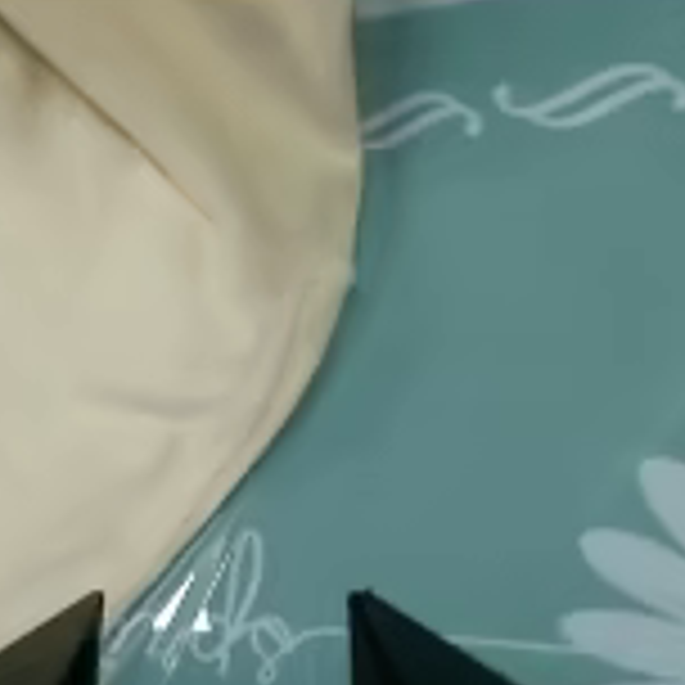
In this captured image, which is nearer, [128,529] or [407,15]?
[407,15]

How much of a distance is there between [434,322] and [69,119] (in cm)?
9.1

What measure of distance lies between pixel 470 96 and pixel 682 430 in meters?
0.077

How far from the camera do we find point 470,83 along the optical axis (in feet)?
0.656

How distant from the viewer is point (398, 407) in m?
0.229

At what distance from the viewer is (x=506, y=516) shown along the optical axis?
22.9 centimetres

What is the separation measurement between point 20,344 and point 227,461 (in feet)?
0.201

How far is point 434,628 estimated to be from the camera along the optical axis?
0.797 feet

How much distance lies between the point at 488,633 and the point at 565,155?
109 millimetres

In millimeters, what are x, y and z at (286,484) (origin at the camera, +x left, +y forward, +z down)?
(13, 246, 34)

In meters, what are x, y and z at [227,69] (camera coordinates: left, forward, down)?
(0.023, 0.208, -0.054)

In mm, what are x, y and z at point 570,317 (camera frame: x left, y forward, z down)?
(-44, 210, -5)

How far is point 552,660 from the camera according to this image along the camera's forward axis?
23.7 centimetres

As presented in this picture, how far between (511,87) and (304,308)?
0.060m

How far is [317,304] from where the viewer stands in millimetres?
221

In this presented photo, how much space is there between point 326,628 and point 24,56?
0.496 ft

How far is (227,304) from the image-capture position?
0.746 ft

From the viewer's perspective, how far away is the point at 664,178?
198mm

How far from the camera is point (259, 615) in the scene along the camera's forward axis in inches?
10.17
